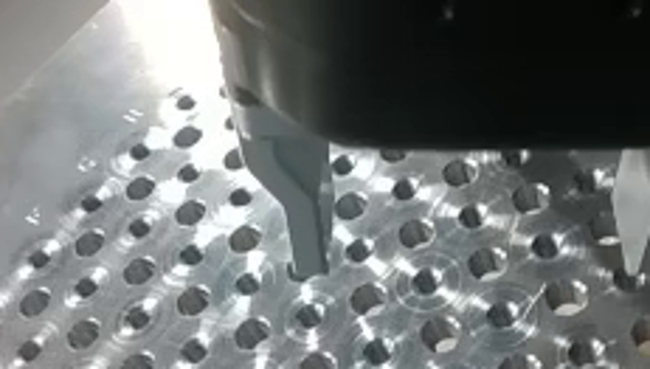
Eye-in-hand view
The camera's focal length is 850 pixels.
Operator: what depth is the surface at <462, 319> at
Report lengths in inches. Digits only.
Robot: 7.2
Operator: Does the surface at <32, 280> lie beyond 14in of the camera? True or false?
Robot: false
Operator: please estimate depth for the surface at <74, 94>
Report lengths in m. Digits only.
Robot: 0.277
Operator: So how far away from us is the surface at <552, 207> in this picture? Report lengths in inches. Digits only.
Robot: 7.7
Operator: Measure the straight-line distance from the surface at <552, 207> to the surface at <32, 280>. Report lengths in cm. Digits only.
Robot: 13.6
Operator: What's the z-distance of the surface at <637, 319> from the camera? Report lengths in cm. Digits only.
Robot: 17.1
